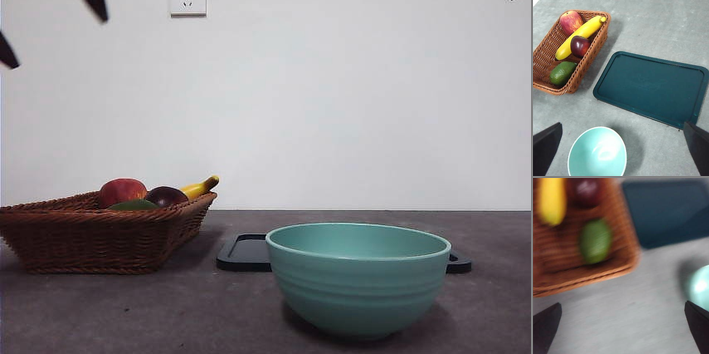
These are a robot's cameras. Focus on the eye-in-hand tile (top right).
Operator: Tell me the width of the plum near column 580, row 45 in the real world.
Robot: ~0.051 metres
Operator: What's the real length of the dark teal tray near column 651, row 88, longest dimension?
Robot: ~0.268 metres
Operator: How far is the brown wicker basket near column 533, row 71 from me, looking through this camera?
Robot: ~0.506 metres
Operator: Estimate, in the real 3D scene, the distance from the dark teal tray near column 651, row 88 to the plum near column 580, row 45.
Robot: ~0.231 metres
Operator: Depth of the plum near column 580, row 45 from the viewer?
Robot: ~0.464 metres
